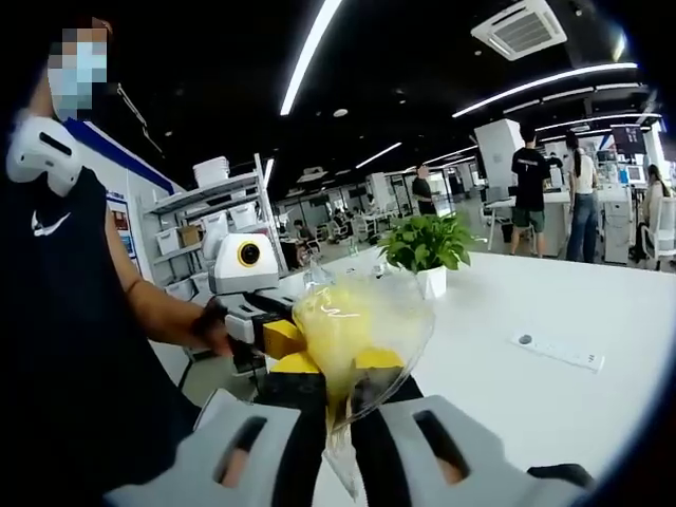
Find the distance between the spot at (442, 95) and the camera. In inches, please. 106.8 inches
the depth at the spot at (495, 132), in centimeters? 341.2 centimeters
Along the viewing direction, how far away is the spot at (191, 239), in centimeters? 197.0 centimeters
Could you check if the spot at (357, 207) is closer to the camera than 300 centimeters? No
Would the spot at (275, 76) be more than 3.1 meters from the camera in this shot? No
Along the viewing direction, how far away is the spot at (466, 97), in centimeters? 270.5 centimeters
